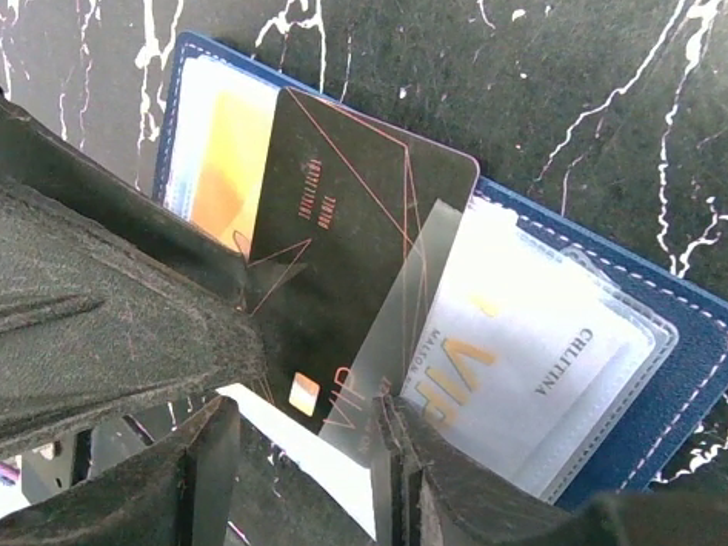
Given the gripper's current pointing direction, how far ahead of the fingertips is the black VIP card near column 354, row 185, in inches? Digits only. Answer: 1.4
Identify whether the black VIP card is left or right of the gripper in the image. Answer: right
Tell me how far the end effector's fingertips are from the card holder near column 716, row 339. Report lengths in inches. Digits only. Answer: 3.5
